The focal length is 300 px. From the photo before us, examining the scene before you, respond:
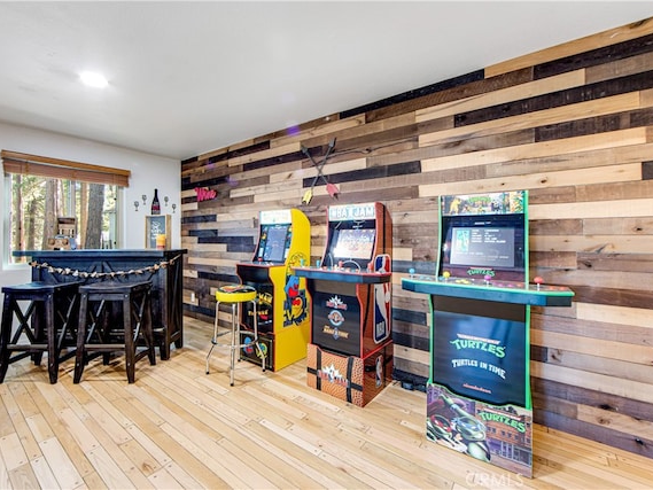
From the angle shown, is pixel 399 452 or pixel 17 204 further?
pixel 17 204

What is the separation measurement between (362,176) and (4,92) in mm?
3445

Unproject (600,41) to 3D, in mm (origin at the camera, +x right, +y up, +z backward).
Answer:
(1829, 1358, -2081)

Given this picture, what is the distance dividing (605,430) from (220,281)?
13.9 feet

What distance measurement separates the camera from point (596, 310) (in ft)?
6.80

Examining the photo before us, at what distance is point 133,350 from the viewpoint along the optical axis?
275cm

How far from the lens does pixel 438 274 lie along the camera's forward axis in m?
2.05

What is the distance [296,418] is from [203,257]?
3.25 m

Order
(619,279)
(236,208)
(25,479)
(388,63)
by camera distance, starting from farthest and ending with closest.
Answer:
(236,208) → (388,63) → (619,279) → (25,479)

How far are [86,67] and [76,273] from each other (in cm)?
207

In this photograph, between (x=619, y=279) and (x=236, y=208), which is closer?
(x=619, y=279)

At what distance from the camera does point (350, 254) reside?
2698mm

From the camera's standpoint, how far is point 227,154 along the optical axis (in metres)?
4.45

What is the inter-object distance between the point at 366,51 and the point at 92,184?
4169 millimetres

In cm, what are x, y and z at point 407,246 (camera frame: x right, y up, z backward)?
(74, -1, -282)

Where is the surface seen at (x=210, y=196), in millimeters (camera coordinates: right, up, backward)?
(-1796, 743, -4637)

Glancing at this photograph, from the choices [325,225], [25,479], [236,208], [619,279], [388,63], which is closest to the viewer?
[25,479]

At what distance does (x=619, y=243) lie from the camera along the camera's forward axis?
6.60 feet

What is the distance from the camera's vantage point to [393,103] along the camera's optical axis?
2951 mm

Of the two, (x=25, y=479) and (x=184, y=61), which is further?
(x=184, y=61)

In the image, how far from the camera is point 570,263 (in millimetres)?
2151

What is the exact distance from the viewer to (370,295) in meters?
2.55

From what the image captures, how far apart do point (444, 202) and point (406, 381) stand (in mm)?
1662
